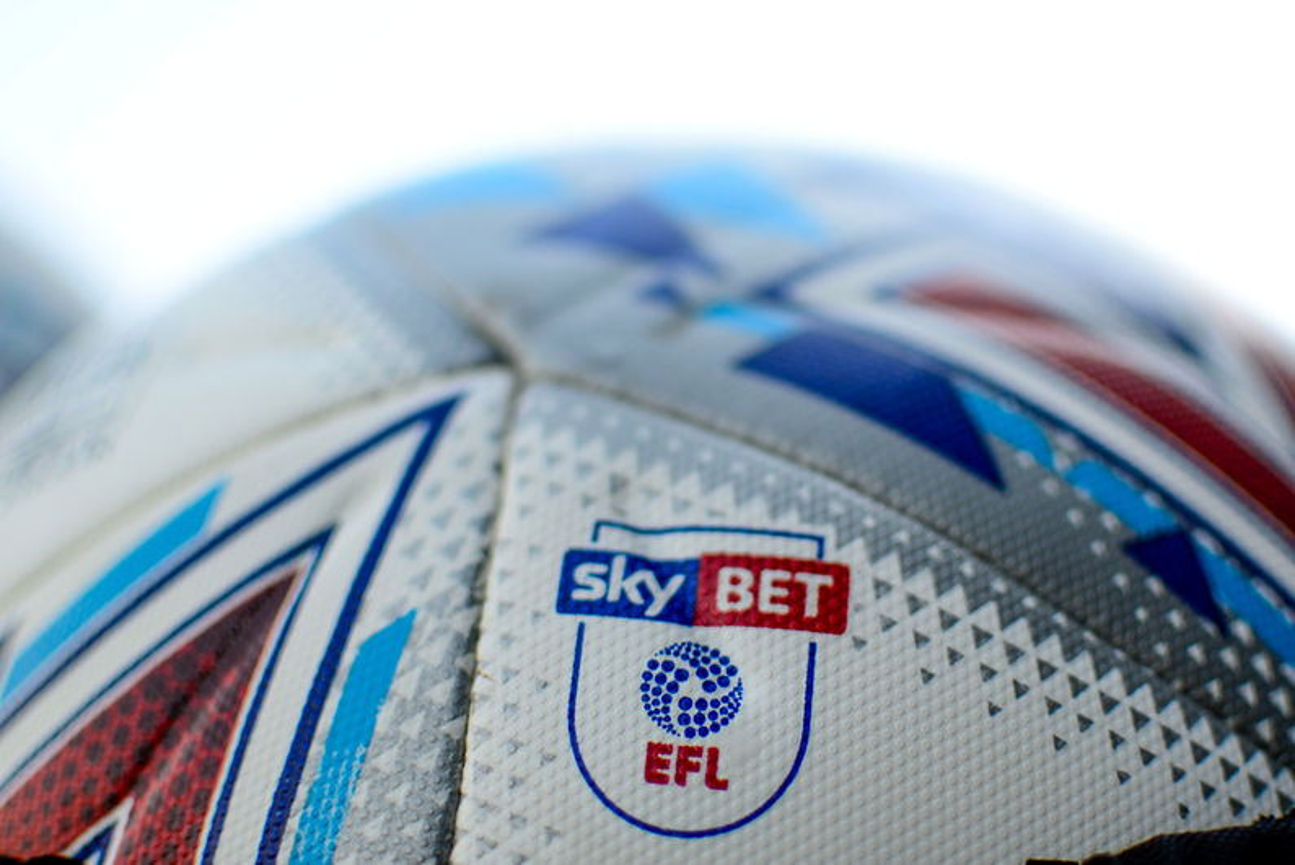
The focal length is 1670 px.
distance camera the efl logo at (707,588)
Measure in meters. 0.191 m
